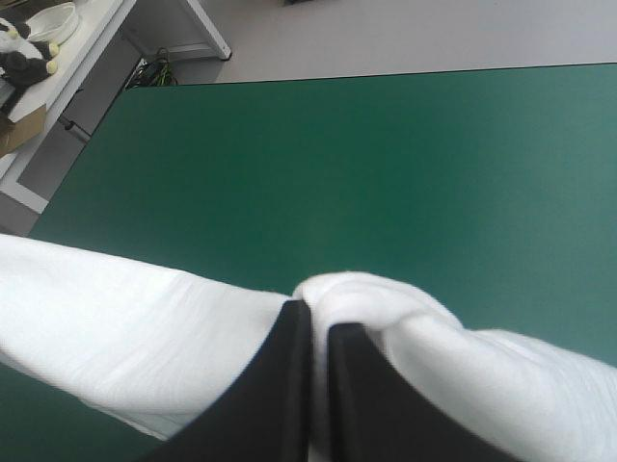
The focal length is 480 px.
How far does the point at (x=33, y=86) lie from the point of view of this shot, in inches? 50
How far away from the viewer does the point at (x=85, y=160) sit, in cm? 89
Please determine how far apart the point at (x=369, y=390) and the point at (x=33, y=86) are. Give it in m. 1.45
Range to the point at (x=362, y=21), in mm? 2103
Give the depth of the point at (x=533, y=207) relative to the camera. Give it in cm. 49
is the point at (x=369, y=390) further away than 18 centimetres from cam No.
